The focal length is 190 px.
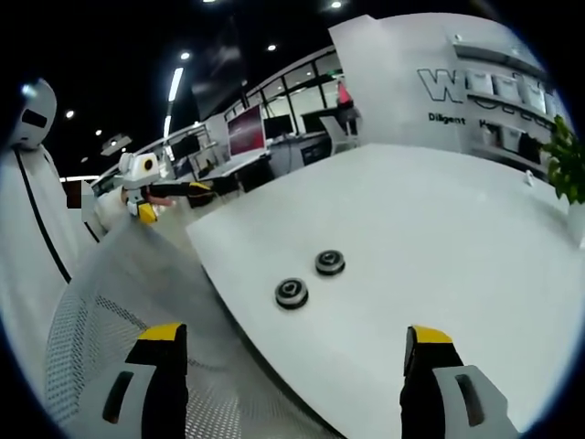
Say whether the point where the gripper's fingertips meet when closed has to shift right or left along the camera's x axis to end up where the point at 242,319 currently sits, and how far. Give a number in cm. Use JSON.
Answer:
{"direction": "left", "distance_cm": 7.4}

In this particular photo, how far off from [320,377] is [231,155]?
1.093m

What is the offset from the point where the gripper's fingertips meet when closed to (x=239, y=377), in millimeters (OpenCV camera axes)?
(-65, 96, 35)

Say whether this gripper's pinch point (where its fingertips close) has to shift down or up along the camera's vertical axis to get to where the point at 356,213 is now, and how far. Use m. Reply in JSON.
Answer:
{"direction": "up", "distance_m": 0.102}

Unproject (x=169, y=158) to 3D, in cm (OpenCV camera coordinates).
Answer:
(-326.4, -192.2, 398.9)

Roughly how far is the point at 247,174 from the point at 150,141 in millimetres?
3503

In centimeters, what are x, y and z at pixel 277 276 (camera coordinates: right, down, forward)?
(-2.7, 6.8, 29.1)

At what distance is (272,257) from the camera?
33.6cm

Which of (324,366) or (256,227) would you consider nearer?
(324,366)

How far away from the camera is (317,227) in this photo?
385 mm

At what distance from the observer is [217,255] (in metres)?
0.386

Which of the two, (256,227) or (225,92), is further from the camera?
(225,92)

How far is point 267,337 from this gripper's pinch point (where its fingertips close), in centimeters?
10.6

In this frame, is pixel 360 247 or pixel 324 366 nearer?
pixel 324 366

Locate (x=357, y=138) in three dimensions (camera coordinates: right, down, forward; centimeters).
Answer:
(85.2, -127.4, 230.0)

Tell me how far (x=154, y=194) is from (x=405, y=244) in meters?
0.477

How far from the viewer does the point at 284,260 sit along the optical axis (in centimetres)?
32.2

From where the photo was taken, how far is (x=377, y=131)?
2.018 m

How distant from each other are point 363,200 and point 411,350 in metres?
0.404

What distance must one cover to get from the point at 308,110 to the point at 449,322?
400.7 cm

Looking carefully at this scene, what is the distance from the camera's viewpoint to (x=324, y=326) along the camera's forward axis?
0.654ft

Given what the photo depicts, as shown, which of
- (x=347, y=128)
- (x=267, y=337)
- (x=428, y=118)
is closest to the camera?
(x=267, y=337)

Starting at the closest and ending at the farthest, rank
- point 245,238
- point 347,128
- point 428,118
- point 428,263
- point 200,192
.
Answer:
point 428,263 → point 200,192 → point 245,238 → point 428,118 → point 347,128

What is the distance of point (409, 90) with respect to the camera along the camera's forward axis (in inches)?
57.10

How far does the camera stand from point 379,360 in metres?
0.146

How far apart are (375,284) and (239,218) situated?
0.408 m

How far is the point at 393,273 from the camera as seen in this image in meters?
0.236
